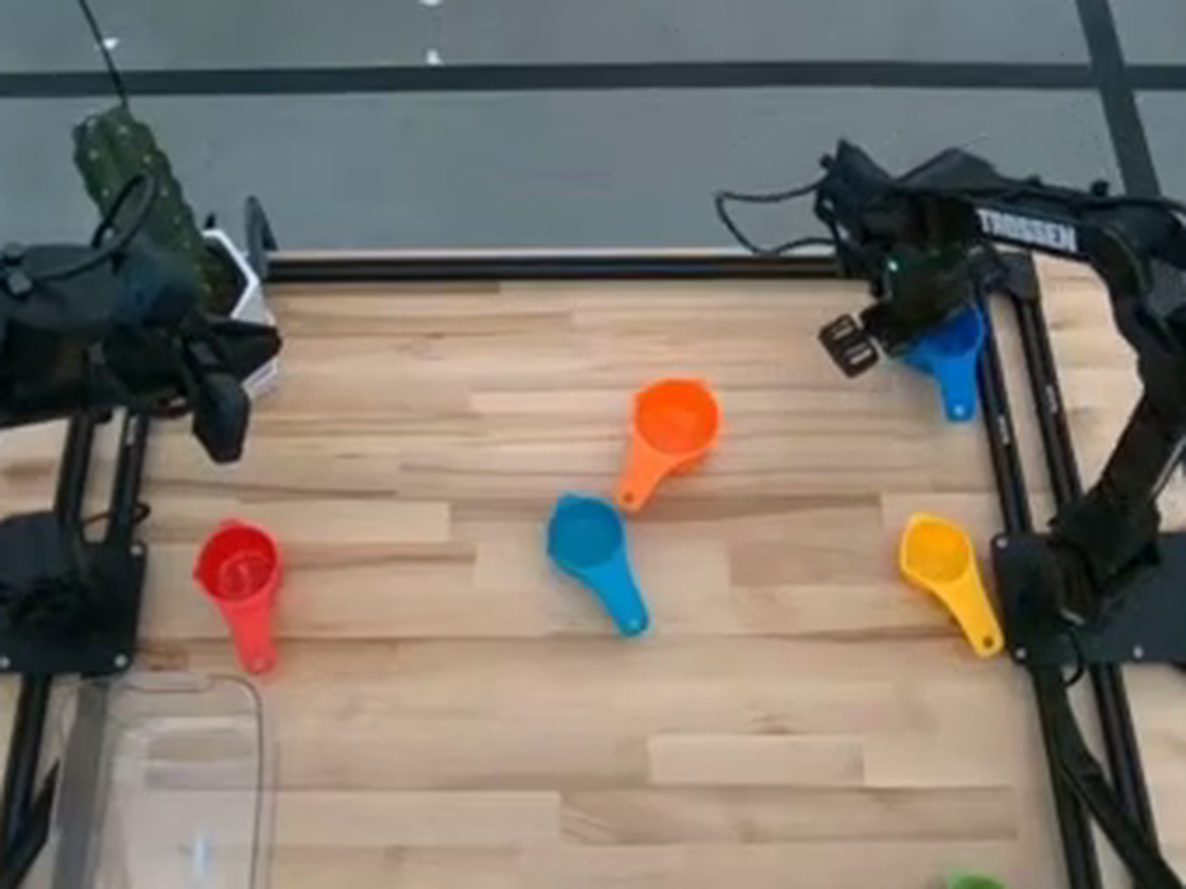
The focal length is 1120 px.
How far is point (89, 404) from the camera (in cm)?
72.2
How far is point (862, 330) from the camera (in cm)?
104.2
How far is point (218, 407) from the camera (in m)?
0.712
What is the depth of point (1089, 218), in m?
0.753
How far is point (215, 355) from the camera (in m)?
0.758
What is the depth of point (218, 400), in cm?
71.4
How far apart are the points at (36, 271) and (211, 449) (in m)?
0.156
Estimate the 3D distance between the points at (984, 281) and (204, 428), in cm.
70.7
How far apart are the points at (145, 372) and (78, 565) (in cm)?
27.5
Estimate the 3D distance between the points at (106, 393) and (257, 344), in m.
0.114
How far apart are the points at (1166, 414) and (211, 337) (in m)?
0.664
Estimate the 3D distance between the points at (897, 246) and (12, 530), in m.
0.765
